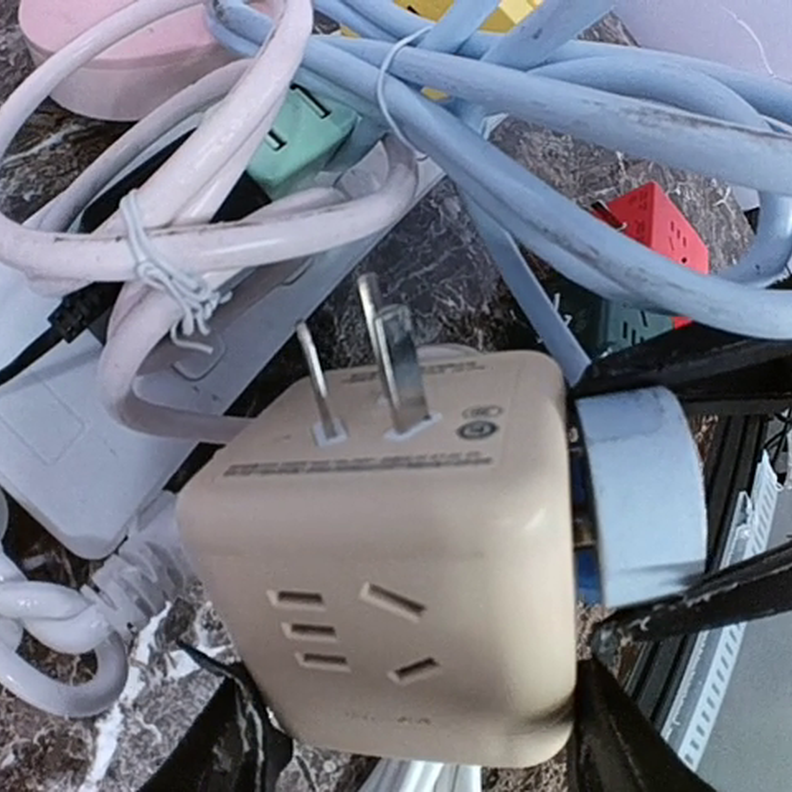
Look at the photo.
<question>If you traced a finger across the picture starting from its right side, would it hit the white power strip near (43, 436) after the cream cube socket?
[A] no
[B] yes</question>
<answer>B</answer>
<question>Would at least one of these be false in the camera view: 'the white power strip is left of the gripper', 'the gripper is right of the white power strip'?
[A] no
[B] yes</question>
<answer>A</answer>
